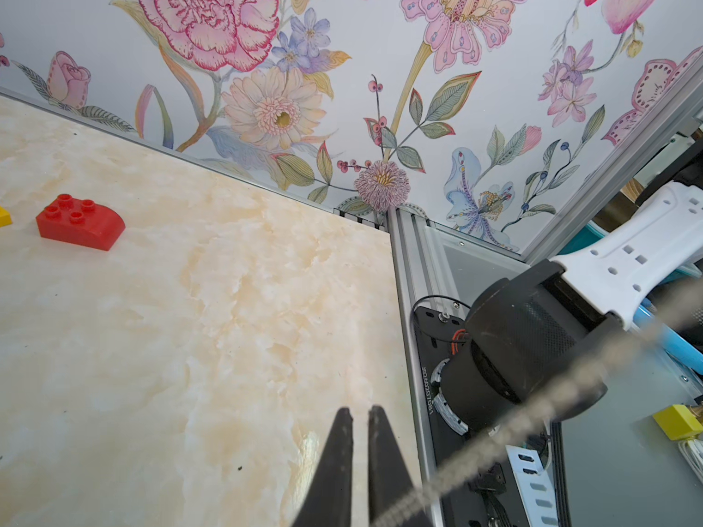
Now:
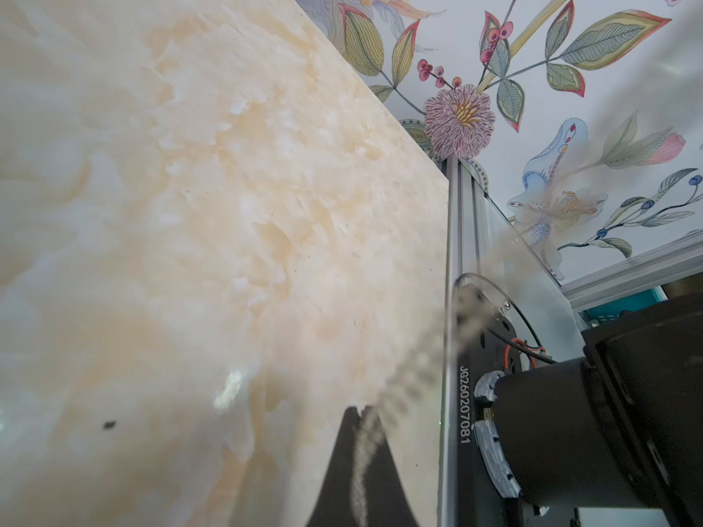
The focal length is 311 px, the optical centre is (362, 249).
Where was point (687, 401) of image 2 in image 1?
[491, 347]
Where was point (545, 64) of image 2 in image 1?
[419, 128]
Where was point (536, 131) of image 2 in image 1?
[437, 167]
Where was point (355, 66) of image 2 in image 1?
[296, 186]
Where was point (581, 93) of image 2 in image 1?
[453, 133]
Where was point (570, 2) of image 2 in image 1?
[413, 90]
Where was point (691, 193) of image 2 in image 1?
[568, 154]
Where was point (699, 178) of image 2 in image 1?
[566, 143]
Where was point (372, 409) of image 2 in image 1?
[363, 416]
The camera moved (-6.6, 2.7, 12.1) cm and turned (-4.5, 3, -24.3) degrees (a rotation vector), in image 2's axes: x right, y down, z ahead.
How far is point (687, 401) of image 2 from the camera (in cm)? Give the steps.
Same point in image 1: (491, 347)
Lens distortion: small, but non-square pixels can throw off triangulation
Depth: about 11.0 cm
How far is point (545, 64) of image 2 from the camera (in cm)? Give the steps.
Same point in image 1: (419, 128)
Lens distortion: small, but non-square pixels can throw off triangulation
Depth: about 33.3 cm
